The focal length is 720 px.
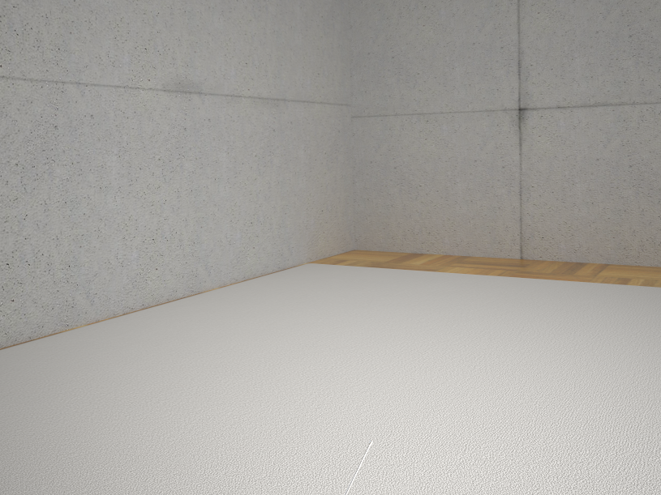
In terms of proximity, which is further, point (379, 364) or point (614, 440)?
point (379, 364)

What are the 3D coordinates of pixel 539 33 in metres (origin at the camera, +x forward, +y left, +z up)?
(4.90, -1.48, 1.51)

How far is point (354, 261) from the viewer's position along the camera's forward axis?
534 cm

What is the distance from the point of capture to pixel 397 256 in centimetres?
551

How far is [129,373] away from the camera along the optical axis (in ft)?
9.30

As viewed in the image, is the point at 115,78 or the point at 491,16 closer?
the point at 115,78

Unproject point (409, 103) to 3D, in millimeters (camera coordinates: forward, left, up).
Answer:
(5486, -618, 1121)

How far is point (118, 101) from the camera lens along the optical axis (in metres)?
3.71

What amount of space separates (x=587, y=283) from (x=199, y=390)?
2.59 metres

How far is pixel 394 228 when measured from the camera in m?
5.71

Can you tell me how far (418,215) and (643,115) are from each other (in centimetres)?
179

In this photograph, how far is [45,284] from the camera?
11.2 ft

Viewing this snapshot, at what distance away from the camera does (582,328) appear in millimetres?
3244

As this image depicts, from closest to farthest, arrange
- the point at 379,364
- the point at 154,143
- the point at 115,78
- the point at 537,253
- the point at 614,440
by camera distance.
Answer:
1. the point at 614,440
2. the point at 379,364
3. the point at 115,78
4. the point at 154,143
5. the point at 537,253

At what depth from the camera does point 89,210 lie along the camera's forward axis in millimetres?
3610

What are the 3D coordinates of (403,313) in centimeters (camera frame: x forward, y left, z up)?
(364, -37, -33)

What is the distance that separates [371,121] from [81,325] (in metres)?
2.93

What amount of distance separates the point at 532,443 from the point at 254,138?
123 inches

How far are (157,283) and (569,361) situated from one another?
2279 millimetres

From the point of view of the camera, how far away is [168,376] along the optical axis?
9.12 feet

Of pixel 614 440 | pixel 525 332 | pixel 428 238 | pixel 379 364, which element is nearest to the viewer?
pixel 614 440

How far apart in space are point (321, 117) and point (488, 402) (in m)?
3.41

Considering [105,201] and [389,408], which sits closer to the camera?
[389,408]
